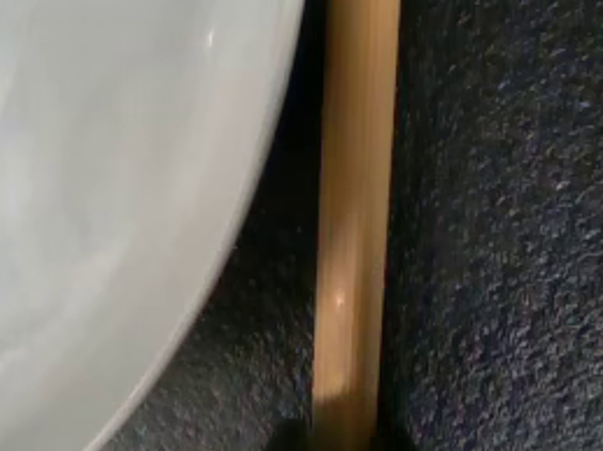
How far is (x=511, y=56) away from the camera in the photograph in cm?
8.5

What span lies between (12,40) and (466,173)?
59 millimetres

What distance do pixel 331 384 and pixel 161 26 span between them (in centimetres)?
4.9

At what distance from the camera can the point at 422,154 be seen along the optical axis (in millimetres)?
90

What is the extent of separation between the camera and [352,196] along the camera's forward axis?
0.299 ft

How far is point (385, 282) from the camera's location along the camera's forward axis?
0.312ft

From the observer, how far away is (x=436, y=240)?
93 millimetres

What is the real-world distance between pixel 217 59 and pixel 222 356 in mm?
39

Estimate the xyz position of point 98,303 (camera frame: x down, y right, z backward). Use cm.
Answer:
(1.0, -2.7, -10.2)

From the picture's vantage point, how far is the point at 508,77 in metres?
0.086

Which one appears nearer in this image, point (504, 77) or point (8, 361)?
point (504, 77)

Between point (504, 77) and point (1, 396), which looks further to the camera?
point (1, 396)

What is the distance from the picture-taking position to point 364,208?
91 millimetres

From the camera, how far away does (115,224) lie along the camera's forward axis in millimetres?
99

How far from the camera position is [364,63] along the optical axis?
0.087 meters

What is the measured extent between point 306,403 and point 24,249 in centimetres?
4.3

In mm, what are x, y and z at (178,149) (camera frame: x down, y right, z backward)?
(-10, -15, -95)

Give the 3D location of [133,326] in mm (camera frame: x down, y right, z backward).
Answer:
(13, -22, -101)

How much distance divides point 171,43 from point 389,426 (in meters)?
0.054
